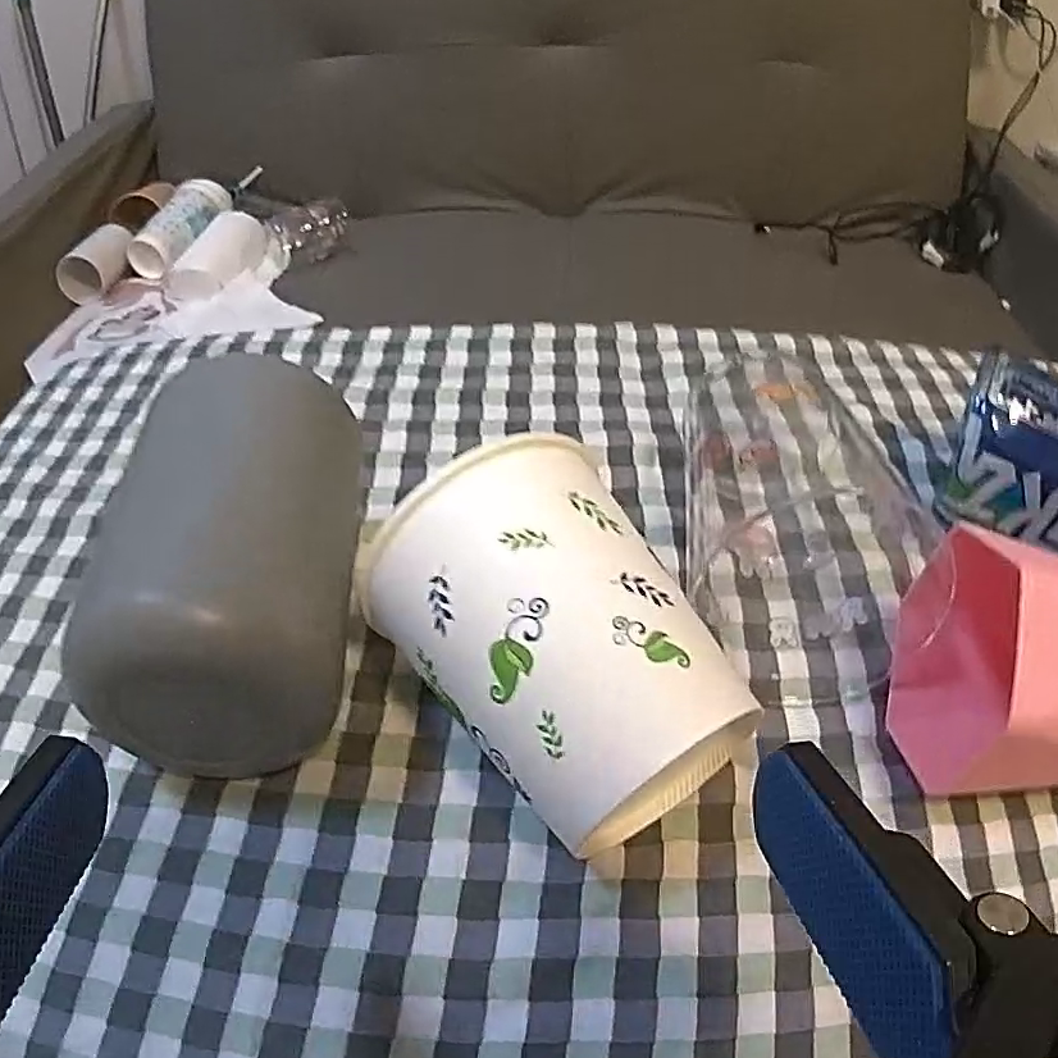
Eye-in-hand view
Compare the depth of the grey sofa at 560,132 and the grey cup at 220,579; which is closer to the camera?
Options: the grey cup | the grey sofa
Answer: the grey cup
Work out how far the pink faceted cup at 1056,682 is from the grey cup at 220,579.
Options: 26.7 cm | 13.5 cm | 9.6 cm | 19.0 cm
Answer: 19.0 cm
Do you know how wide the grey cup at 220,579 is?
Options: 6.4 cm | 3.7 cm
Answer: 6.4 cm
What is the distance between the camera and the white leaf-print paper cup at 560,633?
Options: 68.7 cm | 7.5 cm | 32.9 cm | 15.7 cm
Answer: 15.7 cm
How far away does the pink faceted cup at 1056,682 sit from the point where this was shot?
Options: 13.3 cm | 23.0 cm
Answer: 13.3 cm
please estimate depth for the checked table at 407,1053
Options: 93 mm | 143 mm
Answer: 143 mm
